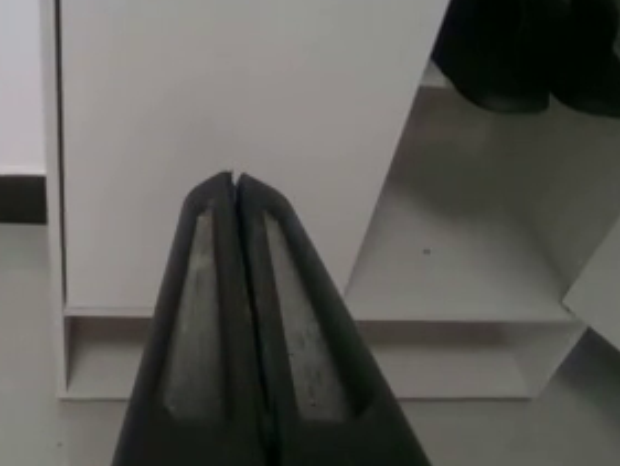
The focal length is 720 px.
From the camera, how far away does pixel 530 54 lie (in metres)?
0.44

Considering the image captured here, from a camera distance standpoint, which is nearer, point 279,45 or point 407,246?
point 279,45

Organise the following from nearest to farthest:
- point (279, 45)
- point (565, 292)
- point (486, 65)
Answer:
point (279, 45) < point (486, 65) < point (565, 292)

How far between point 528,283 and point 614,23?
0.578ft

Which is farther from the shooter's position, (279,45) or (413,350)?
(413,350)

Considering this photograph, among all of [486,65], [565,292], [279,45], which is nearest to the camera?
[279,45]

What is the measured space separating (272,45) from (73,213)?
13.1 centimetres

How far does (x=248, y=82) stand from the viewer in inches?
13.03

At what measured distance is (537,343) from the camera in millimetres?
572

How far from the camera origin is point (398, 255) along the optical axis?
1.728 ft

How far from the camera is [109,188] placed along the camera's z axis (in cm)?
35.1

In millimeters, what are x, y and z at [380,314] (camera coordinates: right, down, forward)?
(42, 52, 479)

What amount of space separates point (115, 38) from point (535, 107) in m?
0.23

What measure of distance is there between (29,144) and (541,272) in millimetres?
398

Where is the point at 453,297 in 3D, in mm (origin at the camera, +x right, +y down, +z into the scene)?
(92, 43, 508)

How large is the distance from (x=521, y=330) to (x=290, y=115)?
1.045 ft

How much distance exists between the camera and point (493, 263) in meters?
0.54

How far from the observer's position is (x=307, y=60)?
331 millimetres

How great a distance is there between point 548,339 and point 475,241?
0.284ft

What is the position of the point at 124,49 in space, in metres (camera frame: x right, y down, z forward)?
(-0.080, -0.079, 0.303)

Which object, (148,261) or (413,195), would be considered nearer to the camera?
(148,261)

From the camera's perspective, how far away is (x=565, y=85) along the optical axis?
426mm

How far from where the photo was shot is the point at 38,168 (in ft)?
1.86
